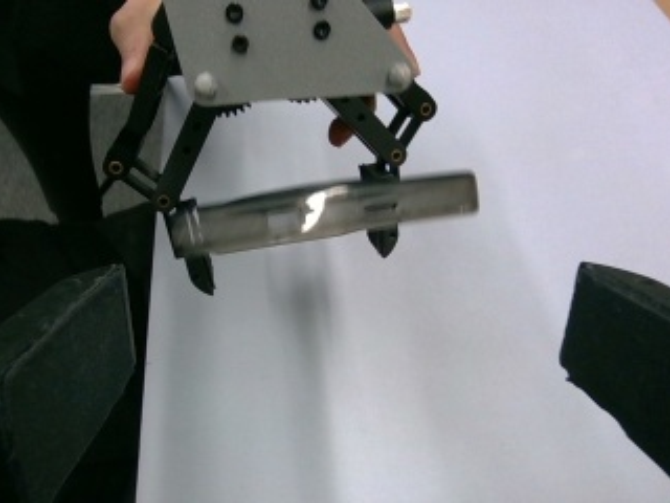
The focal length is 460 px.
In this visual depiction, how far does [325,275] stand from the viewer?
0.989 feet

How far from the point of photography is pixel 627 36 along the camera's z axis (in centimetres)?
46.9

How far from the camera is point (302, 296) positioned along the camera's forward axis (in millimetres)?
292

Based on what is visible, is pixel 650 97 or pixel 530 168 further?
pixel 650 97

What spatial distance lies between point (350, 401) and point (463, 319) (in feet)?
0.29

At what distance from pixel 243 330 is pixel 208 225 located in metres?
0.18

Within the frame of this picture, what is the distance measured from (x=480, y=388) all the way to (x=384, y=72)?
0.675ft

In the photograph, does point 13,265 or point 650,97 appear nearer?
point 13,265

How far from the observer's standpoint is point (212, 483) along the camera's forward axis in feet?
0.76

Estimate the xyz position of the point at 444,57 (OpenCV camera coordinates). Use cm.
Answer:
(10.2, -18.1, 43.2)

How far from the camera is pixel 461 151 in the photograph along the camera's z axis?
1.212 ft

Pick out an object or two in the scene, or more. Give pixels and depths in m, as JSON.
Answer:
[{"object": "board", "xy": [323, 212], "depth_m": 0.111}]

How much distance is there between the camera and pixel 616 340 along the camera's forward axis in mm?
81

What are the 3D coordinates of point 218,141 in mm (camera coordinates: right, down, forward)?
(-93, -88, 357)

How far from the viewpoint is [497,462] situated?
9.81 inches

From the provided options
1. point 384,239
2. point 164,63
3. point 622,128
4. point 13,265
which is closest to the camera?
point 164,63

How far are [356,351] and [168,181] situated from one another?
0.501ft

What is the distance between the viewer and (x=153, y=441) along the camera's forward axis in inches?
9.43
